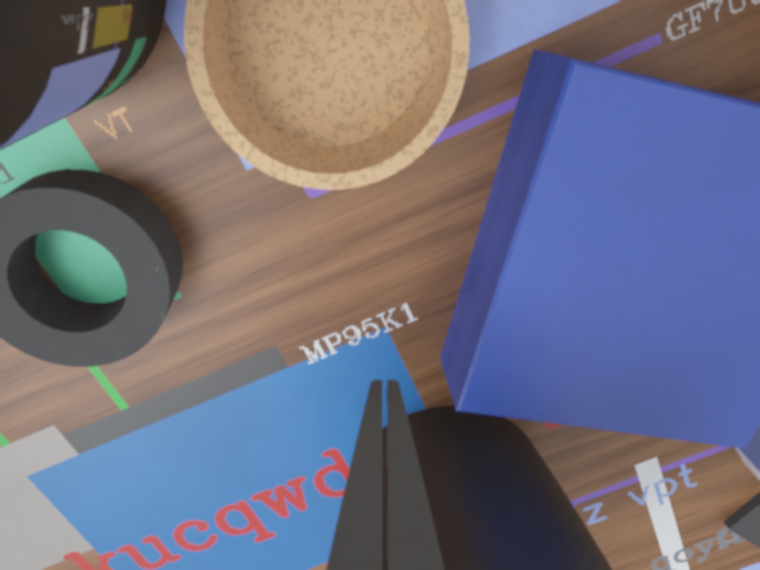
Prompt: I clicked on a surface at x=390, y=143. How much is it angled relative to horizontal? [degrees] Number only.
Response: 83

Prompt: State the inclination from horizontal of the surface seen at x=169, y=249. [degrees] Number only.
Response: 90

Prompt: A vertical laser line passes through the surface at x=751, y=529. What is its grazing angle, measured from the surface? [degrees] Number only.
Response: 90

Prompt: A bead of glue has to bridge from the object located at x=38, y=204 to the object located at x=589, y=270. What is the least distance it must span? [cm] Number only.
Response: 9.0

